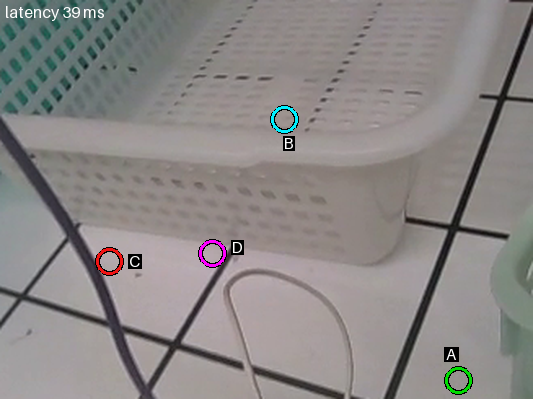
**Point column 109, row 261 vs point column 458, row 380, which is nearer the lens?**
point column 458, row 380

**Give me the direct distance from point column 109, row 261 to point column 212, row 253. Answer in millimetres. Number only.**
57

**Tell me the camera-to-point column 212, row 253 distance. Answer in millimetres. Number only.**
328

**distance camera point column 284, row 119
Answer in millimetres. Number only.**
386

